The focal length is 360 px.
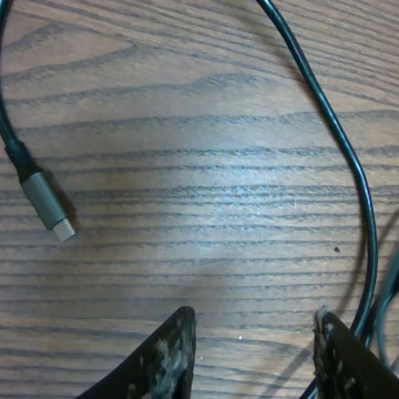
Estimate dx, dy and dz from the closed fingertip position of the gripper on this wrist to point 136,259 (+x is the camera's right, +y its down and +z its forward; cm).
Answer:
(-4.2, -0.8, 6.9)

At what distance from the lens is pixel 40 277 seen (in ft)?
0.523

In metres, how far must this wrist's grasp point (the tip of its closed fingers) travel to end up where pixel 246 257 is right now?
0.074

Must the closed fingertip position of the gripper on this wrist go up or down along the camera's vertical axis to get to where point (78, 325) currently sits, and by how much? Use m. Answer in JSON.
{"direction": "down", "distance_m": 0.019}

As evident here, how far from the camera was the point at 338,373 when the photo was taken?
2.60 inches

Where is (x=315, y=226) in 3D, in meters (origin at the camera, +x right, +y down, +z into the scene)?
(0.057, 0.013, 0.171)

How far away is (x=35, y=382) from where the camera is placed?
0.520 feet

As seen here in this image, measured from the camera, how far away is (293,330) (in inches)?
6.66

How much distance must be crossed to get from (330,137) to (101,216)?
11.3cm

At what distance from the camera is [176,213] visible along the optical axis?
0.165m

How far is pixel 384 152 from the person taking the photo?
0.175 meters

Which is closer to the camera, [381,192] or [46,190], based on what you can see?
[46,190]

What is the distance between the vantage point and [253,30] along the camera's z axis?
0.169m

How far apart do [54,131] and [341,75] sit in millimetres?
136

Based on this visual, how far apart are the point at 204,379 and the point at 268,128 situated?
120 mm

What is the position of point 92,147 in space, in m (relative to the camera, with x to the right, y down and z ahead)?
(-0.044, -0.022, 0.162)

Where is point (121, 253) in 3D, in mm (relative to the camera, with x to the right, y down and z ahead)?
(-33, 23, 162)

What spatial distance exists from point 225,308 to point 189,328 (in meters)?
0.084

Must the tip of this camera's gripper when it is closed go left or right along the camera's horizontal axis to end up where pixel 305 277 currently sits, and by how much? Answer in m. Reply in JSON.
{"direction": "right", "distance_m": 0.037}

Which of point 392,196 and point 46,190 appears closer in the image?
point 46,190

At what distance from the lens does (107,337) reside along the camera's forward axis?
0.161 meters

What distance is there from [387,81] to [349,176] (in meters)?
0.056

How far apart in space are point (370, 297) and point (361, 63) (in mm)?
121

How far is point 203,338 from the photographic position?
0.165 metres
